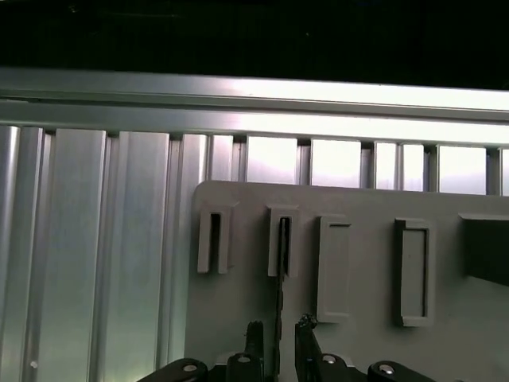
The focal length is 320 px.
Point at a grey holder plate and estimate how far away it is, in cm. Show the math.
Location: (400, 272)
Edges: (347, 356), (356, 189)
Apparent size = √((356 − 347)² + (356 − 189)²) = 167 px
True size ≈ 9.8 cm
Depth = focal length × true size ÷ apparent size = 320 × 9.8 ÷ 167 = 18.8 cm
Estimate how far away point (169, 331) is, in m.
0.187
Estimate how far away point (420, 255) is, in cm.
17.6
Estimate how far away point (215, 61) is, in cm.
77.7
